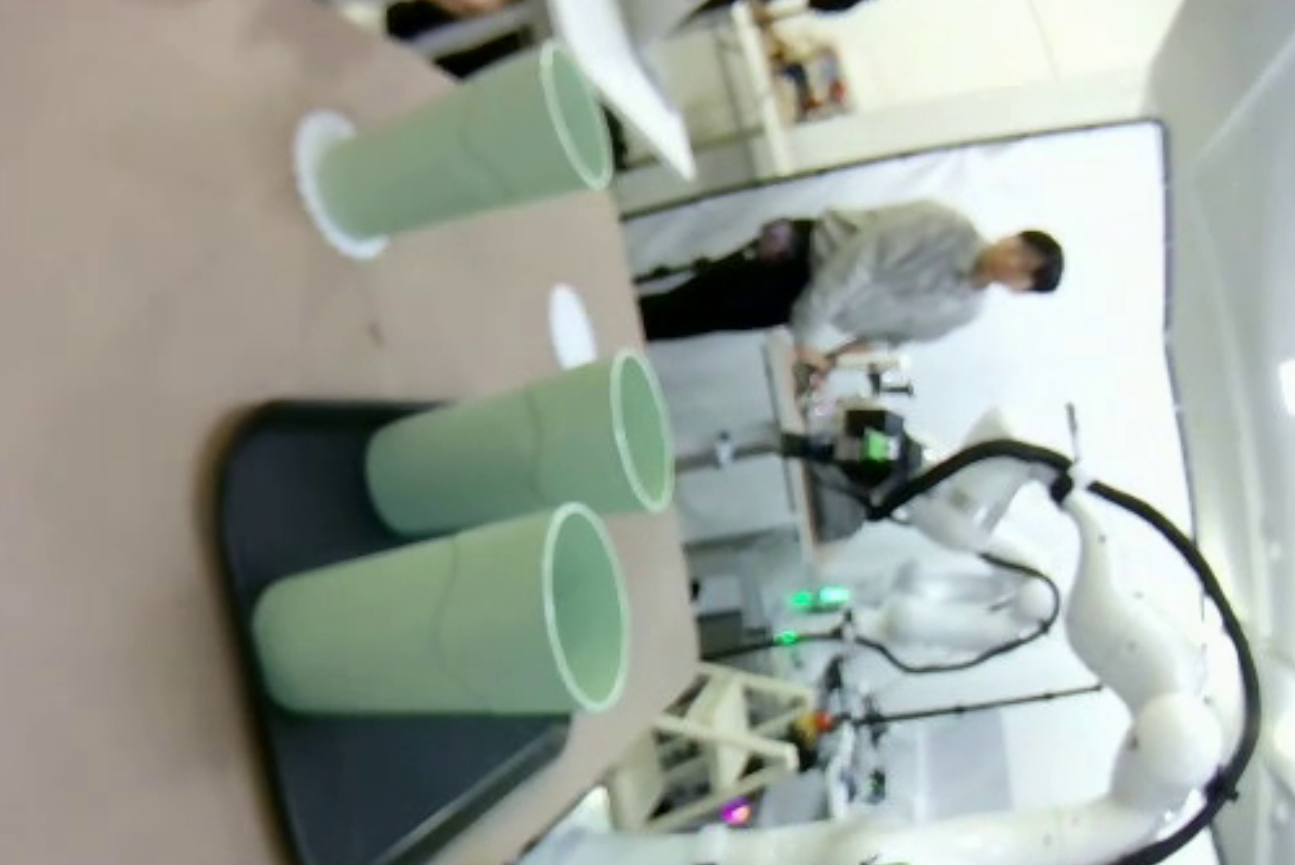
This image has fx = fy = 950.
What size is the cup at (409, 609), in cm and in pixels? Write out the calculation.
True span ≈ 17.3 cm
Edge pixels: (255, 609), (626, 609)
Apparent span = 626 - 255 = 371 px
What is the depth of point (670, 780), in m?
2.378
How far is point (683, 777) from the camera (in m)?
2.353
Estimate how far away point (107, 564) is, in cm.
36.3
